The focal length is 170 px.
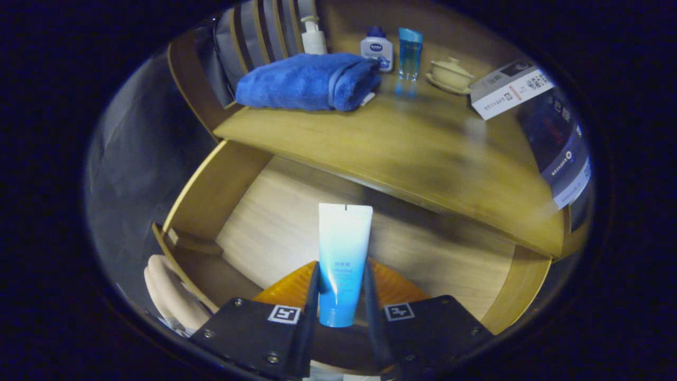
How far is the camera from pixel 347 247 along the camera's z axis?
125 mm

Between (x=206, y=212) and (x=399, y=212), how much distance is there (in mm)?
311

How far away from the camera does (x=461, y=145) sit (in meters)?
0.15

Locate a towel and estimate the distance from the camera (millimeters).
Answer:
[306,82], 138 millimeters

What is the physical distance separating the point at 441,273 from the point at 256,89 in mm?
384

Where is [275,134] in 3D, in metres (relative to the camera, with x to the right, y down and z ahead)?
(-0.073, -0.079, 0.167)

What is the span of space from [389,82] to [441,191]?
248mm

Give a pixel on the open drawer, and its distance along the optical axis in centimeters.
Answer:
[253,223], 28.0 centimeters

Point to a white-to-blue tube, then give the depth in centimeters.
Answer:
[342,253], 12.5 centimeters

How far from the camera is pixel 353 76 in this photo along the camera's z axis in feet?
0.46

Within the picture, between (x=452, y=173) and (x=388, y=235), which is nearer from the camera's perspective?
(x=452, y=173)

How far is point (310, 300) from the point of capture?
0.08 m

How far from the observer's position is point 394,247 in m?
0.23

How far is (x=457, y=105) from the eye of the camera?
192 millimetres

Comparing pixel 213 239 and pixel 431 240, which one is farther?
pixel 213 239

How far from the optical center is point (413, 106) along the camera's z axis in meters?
0.18

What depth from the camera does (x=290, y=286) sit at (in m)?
0.09

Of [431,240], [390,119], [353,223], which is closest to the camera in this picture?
[353,223]

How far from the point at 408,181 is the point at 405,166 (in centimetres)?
1.6

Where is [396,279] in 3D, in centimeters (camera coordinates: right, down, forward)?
(3.7, 6.3, 10.0)
